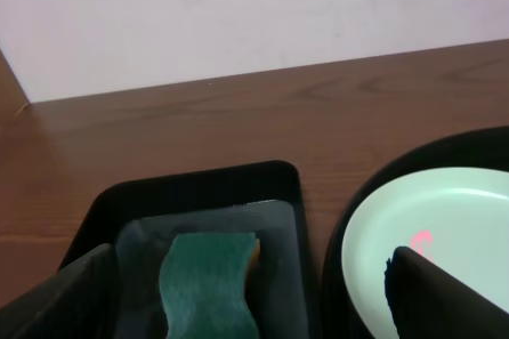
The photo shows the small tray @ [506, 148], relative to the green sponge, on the right.
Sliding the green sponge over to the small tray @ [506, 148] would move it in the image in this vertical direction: up.
